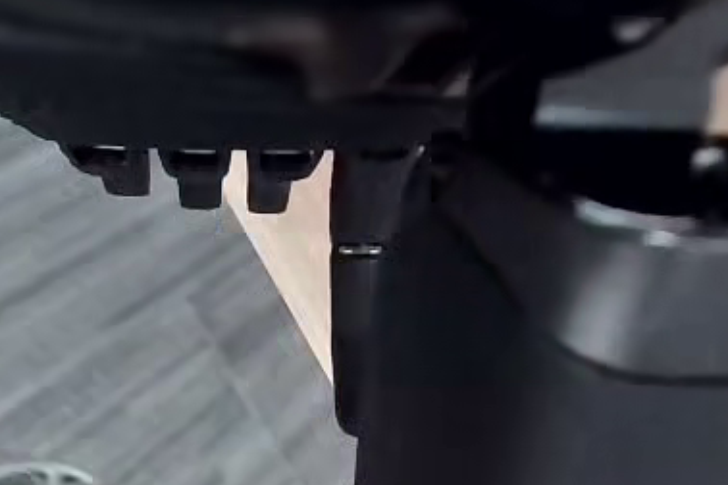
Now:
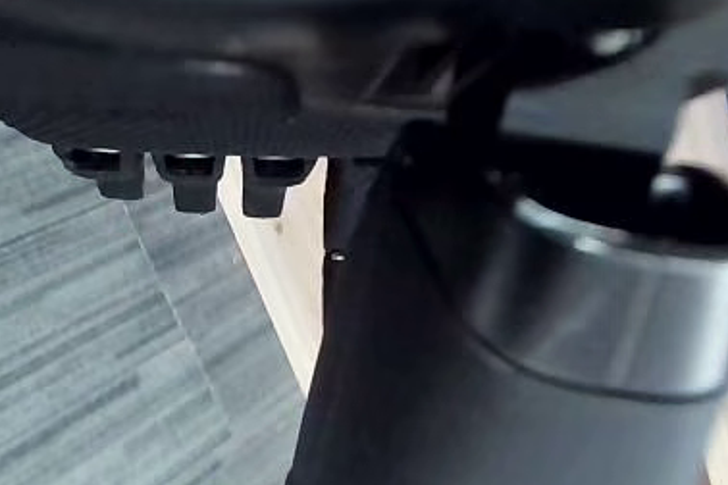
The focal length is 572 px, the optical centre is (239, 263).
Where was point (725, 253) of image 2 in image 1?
on the gripper
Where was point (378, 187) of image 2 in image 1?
on the gripper
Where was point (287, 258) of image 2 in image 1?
hidden
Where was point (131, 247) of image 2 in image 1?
[196, 339]
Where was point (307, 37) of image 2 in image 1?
on the gripper
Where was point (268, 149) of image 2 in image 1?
on the gripper
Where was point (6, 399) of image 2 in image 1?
out of view
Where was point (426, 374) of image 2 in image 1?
on the gripper
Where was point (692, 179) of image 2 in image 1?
on the gripper
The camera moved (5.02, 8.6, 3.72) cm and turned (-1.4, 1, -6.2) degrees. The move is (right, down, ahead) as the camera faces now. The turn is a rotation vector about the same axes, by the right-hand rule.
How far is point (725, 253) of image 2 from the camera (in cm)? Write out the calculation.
Match in image 1: it moves with the camera, so can't triangulate
Estimated depth ≈ 3.8 cm
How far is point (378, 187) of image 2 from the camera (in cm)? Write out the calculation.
Match in image 1: it moves with the camera, so can't triangulate
Estimated depth ≈ 5.0 cm
